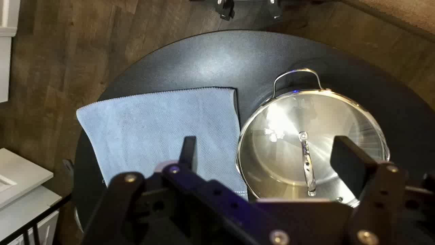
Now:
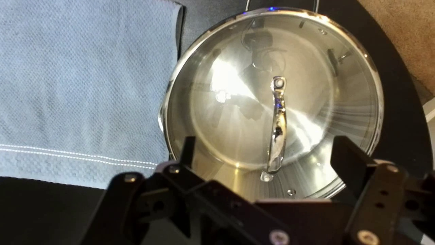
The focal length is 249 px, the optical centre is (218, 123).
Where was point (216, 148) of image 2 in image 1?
[277, 174]
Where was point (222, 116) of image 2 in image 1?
[277, 151]
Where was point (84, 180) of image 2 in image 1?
hidden
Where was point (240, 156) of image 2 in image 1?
[297, 176]
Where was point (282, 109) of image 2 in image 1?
[306, 150]
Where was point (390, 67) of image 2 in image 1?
[397, 92]
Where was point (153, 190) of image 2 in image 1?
on the gripper
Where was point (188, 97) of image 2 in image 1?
[251, 143]
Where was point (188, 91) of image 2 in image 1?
[250, 139]
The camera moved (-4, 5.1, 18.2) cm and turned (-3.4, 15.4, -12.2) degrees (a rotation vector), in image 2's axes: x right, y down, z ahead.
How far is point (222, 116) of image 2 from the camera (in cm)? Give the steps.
Same point in image 1: (277, 151)
Lens distortion: small
Corrected for the turn = (277, 151) rotated by (3.4, -15.4, 12.2) degrees = (204, 140)
Shift in y = 140 - 116 = 24 px
Pixels from centre = 140 - 123 = 17 px
Depth = (focal length × move down - pixels from centre × move ahead) / shift = (249 × 5.1 - 17 × 18.2) / 24 = (1269.9 - 309.4) / 24 = 960.5 / 24 = 40.0 cm
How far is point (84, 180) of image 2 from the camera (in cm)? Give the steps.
Same point in image 1: hidden, so can't triangulate
Depth ≈ 45.4 cm
